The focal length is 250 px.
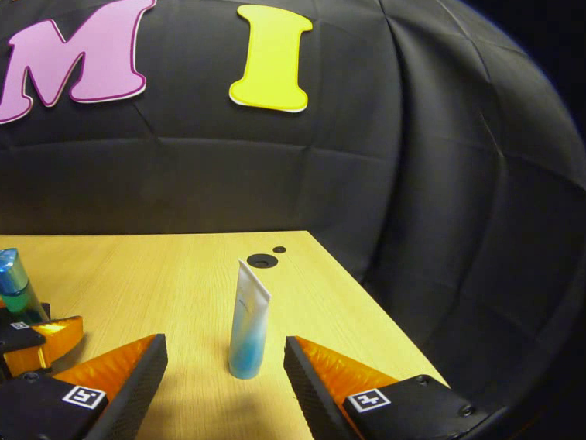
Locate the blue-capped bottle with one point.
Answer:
(8,281)

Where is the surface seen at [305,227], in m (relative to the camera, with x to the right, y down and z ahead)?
(0.032, 0.020, 0.619)

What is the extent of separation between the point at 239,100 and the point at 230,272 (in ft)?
1.196

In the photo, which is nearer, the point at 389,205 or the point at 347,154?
the point at 347,154

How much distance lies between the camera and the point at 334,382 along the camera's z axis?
8.9 cm

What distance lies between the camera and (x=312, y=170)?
55.2cm

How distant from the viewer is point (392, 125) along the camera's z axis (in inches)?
23.40

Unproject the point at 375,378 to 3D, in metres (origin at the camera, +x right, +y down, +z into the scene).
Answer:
(0.045, 0.080, 0.089)

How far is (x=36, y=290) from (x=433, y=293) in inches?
34.28

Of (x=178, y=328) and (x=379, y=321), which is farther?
(x=379, y=321)

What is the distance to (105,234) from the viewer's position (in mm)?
447

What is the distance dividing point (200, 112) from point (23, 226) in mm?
549

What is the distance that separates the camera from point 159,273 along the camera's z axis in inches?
14.09

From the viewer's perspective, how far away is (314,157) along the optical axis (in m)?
0.540

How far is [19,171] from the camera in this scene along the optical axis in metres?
0.268

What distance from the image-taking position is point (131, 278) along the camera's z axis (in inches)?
12.81

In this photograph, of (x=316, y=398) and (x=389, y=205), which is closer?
(x=316, y=398)

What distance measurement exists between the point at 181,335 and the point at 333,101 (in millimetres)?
575
